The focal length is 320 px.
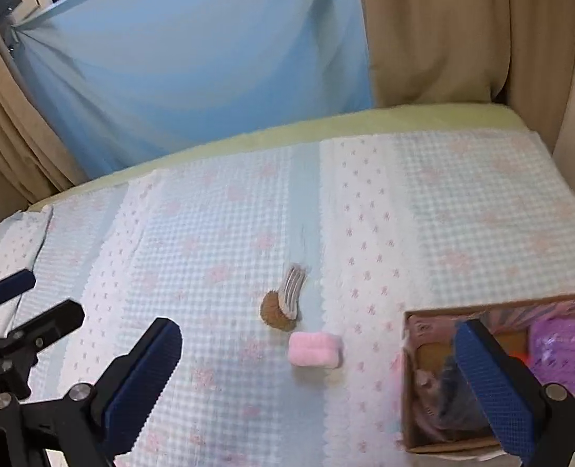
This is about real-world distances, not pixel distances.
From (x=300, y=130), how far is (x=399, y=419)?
27.43 inches

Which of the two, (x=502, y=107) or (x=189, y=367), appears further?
(x=502, y=107)

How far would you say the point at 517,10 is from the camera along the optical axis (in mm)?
457

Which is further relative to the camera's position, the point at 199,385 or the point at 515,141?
the point at 515,141

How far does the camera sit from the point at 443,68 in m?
0.663

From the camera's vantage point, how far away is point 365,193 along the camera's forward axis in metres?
0.630

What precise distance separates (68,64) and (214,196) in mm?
802

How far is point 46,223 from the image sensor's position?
94.4 centimetres

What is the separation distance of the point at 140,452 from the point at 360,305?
0.471 meters

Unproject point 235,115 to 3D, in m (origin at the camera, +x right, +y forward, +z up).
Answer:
(-0.175, 1.011, 0.383)

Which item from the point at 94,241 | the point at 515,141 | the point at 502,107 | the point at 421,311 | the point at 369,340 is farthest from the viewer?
the point at 94,241

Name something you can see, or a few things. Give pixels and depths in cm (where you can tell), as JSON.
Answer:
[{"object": "blue sheet", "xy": [189, 56], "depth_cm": 85.5}, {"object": "open cardboard box", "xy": [421, 442]}, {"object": "pink soft block", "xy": [315, 348], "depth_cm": 44.3}, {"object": "purple packet", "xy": [565, 358], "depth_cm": 28.2}, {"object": "blue-and-pink checked bedspread", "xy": [221, 250], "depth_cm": 65.0}, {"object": "brown plush toy", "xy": [277, 316], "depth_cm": 49.4}]

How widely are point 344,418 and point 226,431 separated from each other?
0.603 feet

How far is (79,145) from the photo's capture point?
114.7cm

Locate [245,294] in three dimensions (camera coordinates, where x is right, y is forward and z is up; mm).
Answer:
(-76, 573, -109)

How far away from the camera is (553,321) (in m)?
0.322

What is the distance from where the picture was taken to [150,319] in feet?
1.956

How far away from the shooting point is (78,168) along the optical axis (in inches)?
44.96
